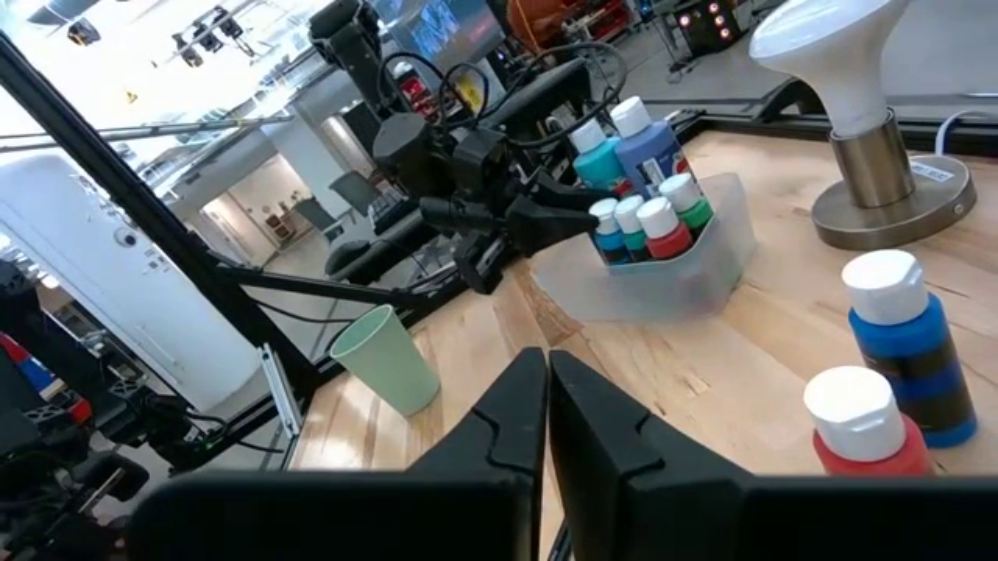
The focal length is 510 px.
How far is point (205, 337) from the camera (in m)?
3.796
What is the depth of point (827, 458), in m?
0.186
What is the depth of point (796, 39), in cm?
31.5
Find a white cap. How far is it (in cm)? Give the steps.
Location: (881, 275)
Opposite edges: (874, 250), (898, 323)
Apparent size = sqrt((898 - 874)**2 + (323 - 250)**2) = 77 px
Real size ~ 3.3 cm
Depth = focal length * real size / apparent size = 510 * 3.3 / 77 = 21.9 cm
